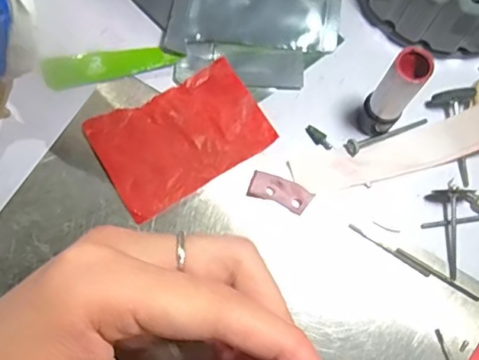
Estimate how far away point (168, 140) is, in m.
0.251
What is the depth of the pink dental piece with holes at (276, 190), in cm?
24.7
